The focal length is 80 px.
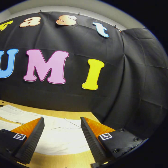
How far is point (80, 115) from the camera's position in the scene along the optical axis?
641mm

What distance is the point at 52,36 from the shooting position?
0.464 m

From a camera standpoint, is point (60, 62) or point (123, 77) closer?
point (60, 62)

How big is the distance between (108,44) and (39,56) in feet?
2.216

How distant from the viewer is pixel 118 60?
0.742m

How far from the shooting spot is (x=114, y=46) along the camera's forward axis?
69.6 centimetres

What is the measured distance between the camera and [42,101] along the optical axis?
563 millimetres

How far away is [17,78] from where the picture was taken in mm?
432

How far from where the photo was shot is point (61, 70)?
55.4cm

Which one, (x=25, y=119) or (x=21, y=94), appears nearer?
(x=25, y=119)

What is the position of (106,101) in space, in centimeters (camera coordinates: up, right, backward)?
(-21.6, 26.3, -78.9)

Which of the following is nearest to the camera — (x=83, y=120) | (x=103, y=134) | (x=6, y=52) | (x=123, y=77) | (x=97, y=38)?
(x=103, y=134)

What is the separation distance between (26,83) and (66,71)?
35.3 centimetres

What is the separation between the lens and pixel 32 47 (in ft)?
1.384

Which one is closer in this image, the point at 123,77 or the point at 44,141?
the point at 44,141

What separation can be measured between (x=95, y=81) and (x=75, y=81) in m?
0.193

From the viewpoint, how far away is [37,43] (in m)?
0.431

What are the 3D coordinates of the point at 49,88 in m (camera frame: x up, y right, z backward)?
(-0.040, -0.280, -0.555)

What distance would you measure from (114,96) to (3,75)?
1.132 metres

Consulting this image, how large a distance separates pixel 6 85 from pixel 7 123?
0.401 m

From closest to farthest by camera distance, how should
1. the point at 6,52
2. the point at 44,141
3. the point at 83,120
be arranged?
1. the point at 83,120
2. the point at 44,141
3. the point at 6,52

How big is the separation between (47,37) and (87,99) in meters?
0.734

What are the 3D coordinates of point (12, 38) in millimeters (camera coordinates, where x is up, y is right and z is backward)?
(491, -574, -306)
